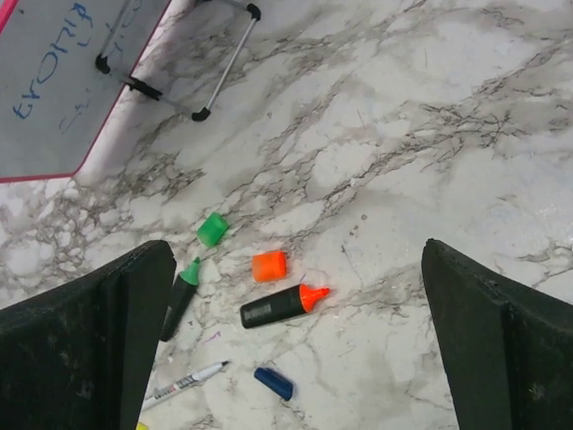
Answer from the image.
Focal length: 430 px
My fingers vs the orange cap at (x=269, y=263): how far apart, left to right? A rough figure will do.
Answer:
Looks like 4 centimeters left.
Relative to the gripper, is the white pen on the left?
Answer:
yes
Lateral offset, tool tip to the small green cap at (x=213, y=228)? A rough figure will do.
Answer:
My estimate is 10 centimeters left.
